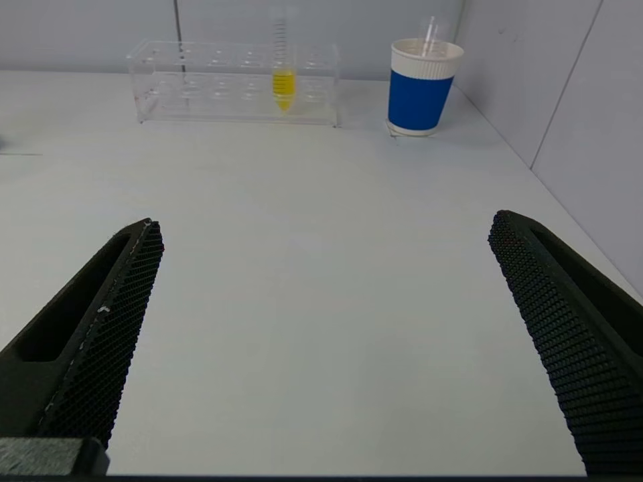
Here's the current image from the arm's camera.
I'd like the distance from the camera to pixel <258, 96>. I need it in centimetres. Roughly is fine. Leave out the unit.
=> 53
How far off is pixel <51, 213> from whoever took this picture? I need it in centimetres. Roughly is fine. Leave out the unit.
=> 35
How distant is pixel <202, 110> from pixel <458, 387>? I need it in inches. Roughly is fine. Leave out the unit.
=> 17
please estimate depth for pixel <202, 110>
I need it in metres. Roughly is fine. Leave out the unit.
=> 0.52
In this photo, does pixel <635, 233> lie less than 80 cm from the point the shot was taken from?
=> yep
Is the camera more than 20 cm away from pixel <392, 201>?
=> yep
